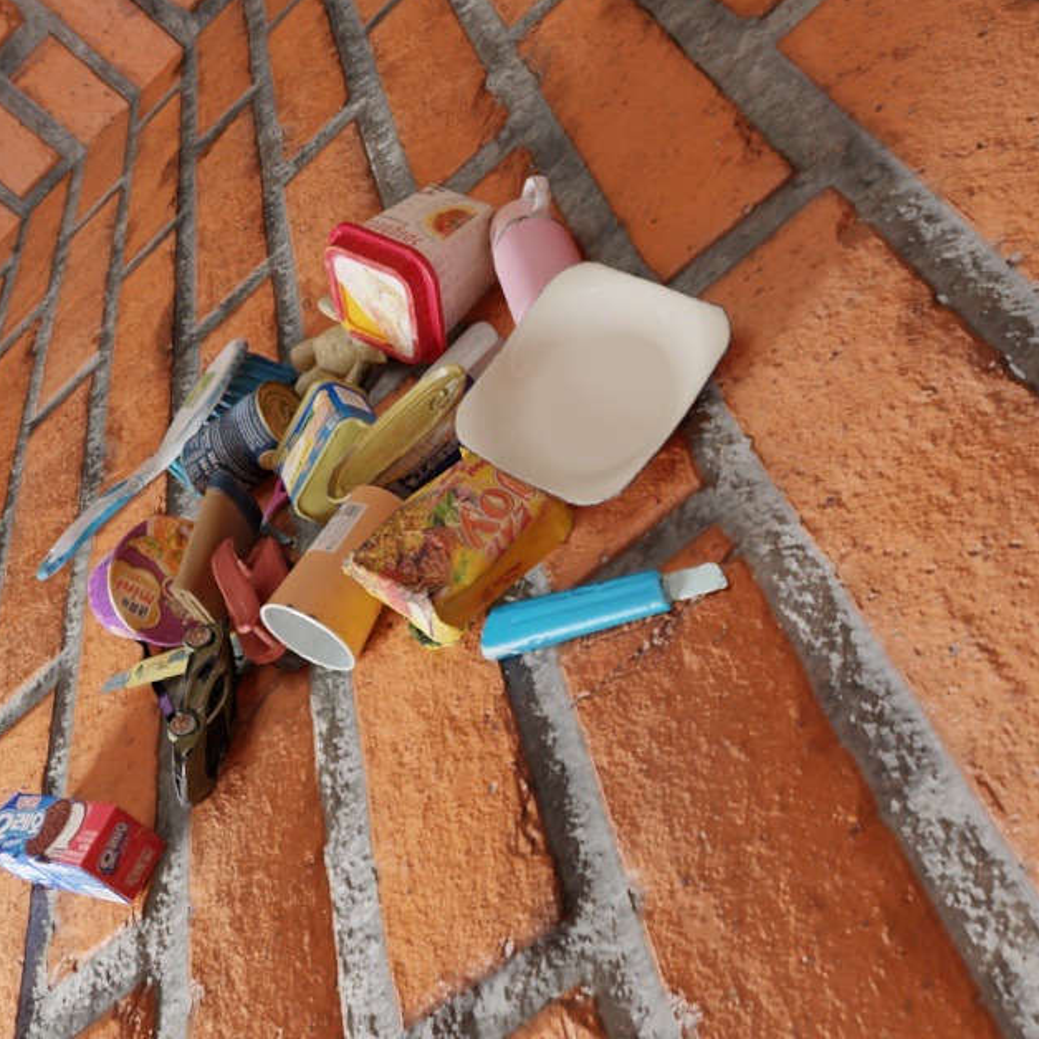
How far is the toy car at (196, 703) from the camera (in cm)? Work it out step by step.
Opposite edges: (208, 624), (193, 804)
True size across the view ~ 13.7 cm
Size in pixels = sqrt((208 - 193)**2 + (804 - 624)**2) = 181 px
Focal length ~ 1520 px
Distance from the camera = focal length * true size / size in pixels = 1520 * 13.7 / 181 = 115.0 cm
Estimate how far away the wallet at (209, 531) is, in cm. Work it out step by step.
Opposite edges: (239, 480), (190, 621)
True size across the view ~ 12.6 cm
Size in pixels = sqrt((239 - 190)**2 + (621 - 480)**2) = 149 px
Distance from the camera = focal length * true size / size in pixels = 1520 * 12.6 / 149 = 128.5 cm
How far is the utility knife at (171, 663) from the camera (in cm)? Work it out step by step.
Opposite edges: (102, 685), (236, 639)
True size across the view ~ 12.0 cm
Size in pixels = sqrt((236 - 102)**2 + (685 - 639)**2) = 142 px
Distance from the camera = focal length * true size / size in pixels = 1520 * 12.0 / 142 = 128.5 cm
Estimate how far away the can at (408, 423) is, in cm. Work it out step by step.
Opposite edges: (333, 498), (469, 375)
True size across the view ~ 14.2 cm
Size in pixels = sqrt((469 - 333)**2 + (498 - 375)**2) = 183 px
Distance from the camera = focal length * true size / size in pixels = 1520 * 14.2 / 183 = 117.9 cm
